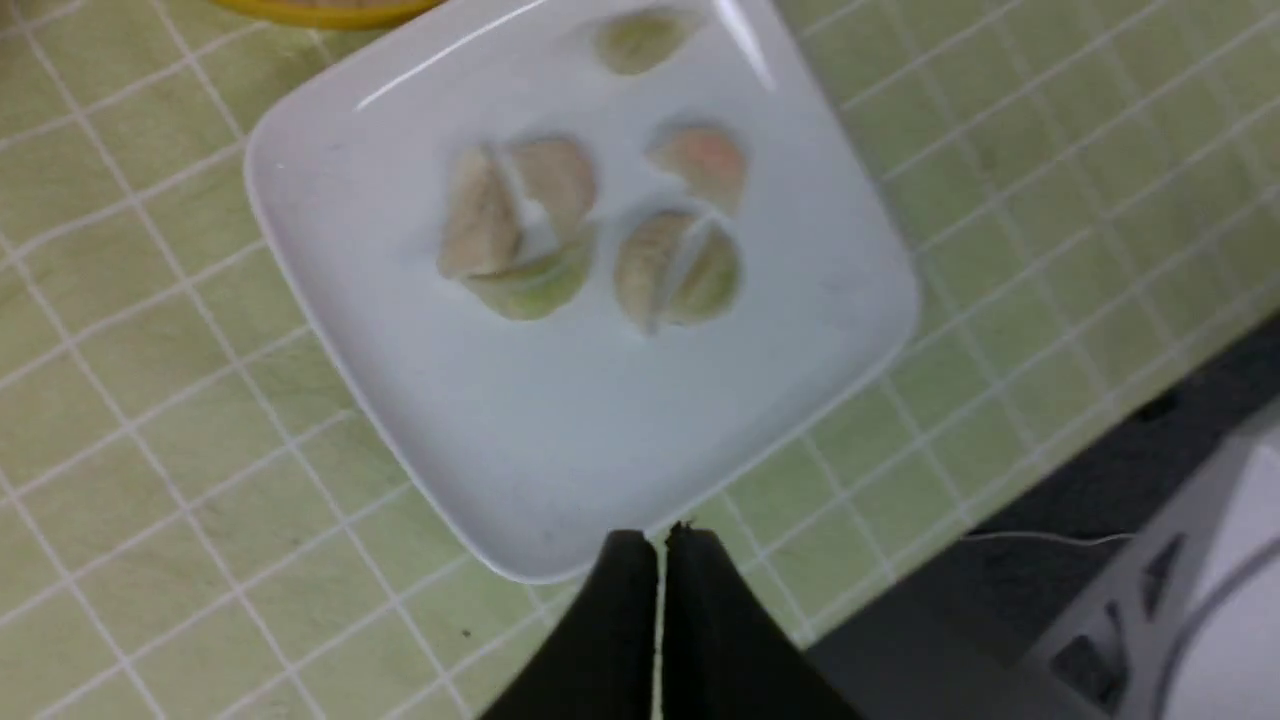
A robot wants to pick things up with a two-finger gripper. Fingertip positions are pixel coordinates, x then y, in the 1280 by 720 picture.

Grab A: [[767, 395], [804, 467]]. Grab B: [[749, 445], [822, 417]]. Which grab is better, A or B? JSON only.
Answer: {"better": "A", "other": "too_narrow"}

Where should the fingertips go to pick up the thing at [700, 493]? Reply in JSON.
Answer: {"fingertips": [[774, 405], [805, 452]]}

